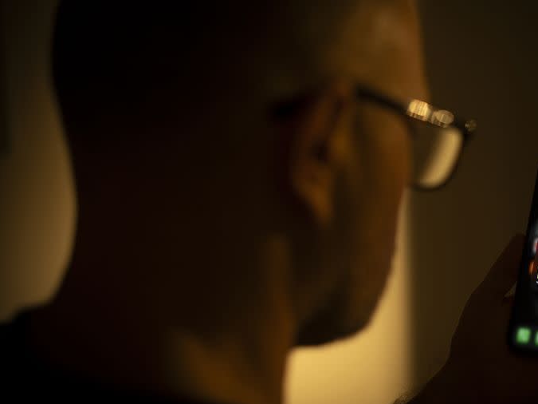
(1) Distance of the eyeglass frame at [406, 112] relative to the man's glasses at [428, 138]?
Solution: ~0.047 metres
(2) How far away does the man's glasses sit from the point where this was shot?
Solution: ~0.516 metres
